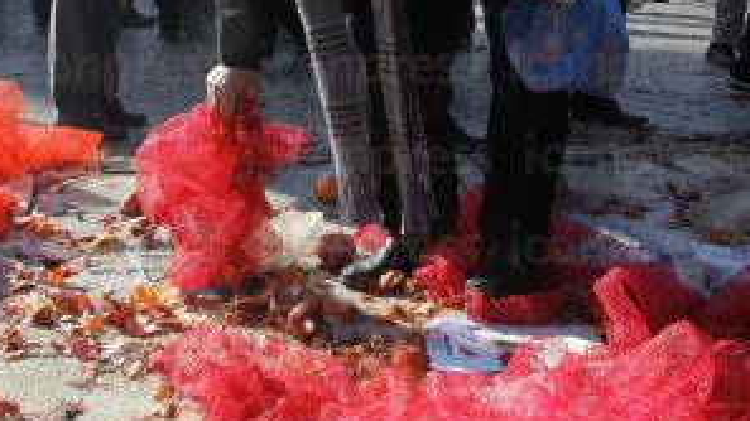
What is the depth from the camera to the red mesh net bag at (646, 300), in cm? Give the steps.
Edges: (604, 339), (699, 296)
Real size across the view ≈ 25.8 cm
Size in the image = √((699 - 604)² + (339 - 296)²) = 104 px
Focal length ≈ 1110 px
Depth = focal length · real size / size in the image = 1110 · 25.8 / 104 = 275.4 cm
